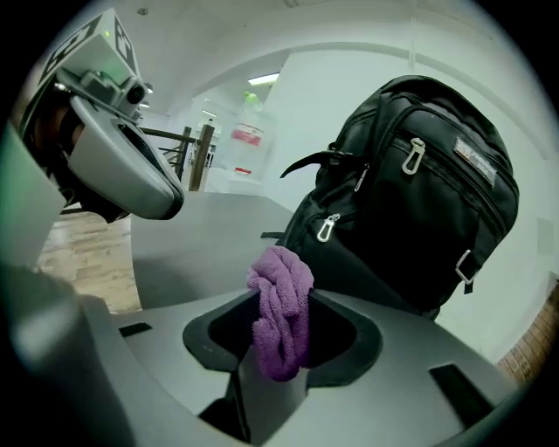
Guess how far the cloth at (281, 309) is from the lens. 0.083 meters.
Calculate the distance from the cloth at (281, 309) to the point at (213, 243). 0.285 meters.
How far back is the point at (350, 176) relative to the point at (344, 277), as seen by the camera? 0.060 meters.
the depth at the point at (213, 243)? 0.309 meters.
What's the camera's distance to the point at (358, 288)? 0.140 meters.
